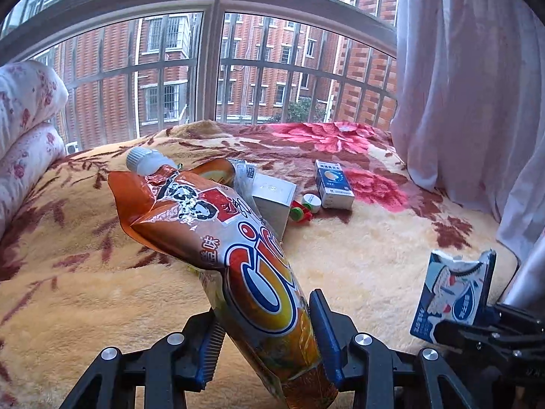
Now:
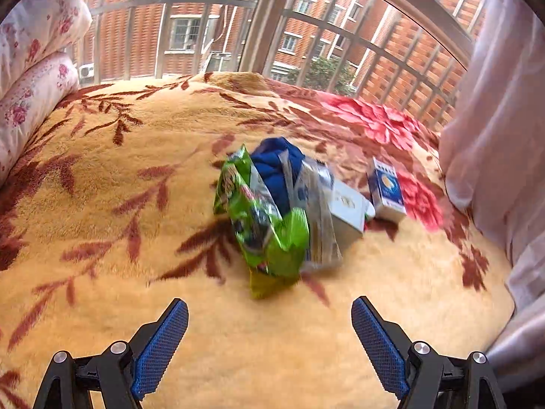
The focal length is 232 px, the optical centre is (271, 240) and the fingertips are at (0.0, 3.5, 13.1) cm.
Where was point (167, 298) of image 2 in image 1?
[124, 279]
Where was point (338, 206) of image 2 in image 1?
[263, 191]
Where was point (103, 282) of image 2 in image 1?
[79, 275]
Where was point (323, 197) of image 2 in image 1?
[243, 185]
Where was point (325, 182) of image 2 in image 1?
[244, 173]
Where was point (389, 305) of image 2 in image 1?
[338, 270]
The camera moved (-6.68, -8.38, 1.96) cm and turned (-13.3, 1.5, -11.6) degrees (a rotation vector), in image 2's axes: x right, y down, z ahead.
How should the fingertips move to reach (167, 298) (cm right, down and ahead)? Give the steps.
Same point in image 1: (124, 279)
Lens distortion: significant, but it mostly cancels in the depth
Corrected for the turn = (124, 279) rotated by (13.3, -1.5, 11.6) degrees = (115, 194)
Parallax in y = 194 − 298 = -104 px
Pixels from centre = 194 − 240 = -46 px
Depth = (focal length × move down − pixels from centre × move ahead) / parallax = (232 × (-8.38) − (-46) × 1.96) / (-104) = (-1944.16 − (-90.16)) / (-104) = -1854 / (-104) = 17.8 cm
Right of the camera ≈ -8.8 cm
Down from the camera ≈ 4.9 cm
From the fingertips = (right, down, depth) − fingertips = (-8.8, 4.9, 17.8) − (0.0, 3.5, 13.1) = (-8.8, 1.4, 4.7) cm
Between the fingers? no
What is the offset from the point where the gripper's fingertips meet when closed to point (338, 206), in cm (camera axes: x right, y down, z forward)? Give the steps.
Same point in image 1: (263, 191)
Lens distortion: small
Corrected for the turn = (263, 191) rotated by (13.3, -1.5, 11.6) degrees = (273, 130)
Parallax in y = 130 − 206 = -76 px
Pixels from centre = 130 − 240 = -110 px
Depth = (focal length × move down − pixels from centre × move ahead) / parallax = (232 × (-8.38) − (-110) × 1.96) / (-76) = (-1944.16 − (-215.6)) / (-76) = -1728.56 / (-76) = 22.7 cm
Right of the camera ≈ 6.8 cm
Down from the camera ≈ -3.5 cm
From the fingertips = (right, down, depth) − fingertips = (6.8, -3.5, 22.7) − (0.0, 3.5, 13.1) = (6.8, -7.0, 9.6) cm
Between the fingers? no
